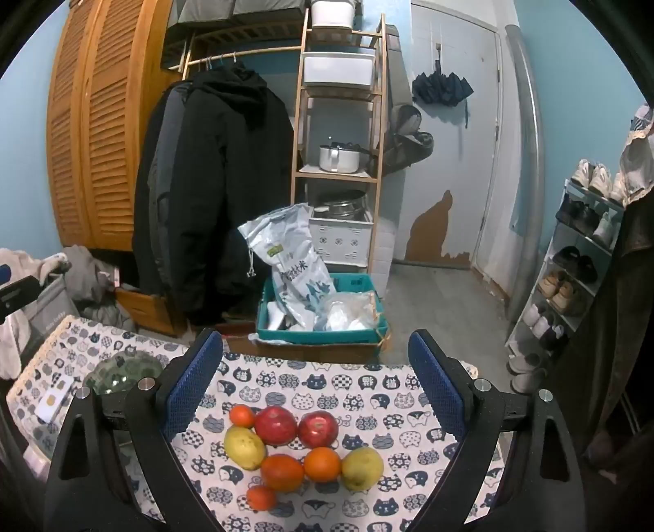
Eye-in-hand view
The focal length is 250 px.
Tell me if the spot at pixel (341, 288) is nearer to the camera than 10 in. Yes or no? No
What depth would a depth sensor at the camera report for the table at (368, 380)? 18.6 in
Depth reading at the spot at pixel (517, 327)? 37.9 in
Estimate the camera's range to the yellow lemon at (245, 447). 11.6 in
Does the camera see the spot at pixel (130, 377) from a shorter distance than the spot at pixel (479, 298)? Yes or no? Yes
What's the length of the vector from the spot at pixel (479, 298) to the table at (368, 380)? 54.0 in
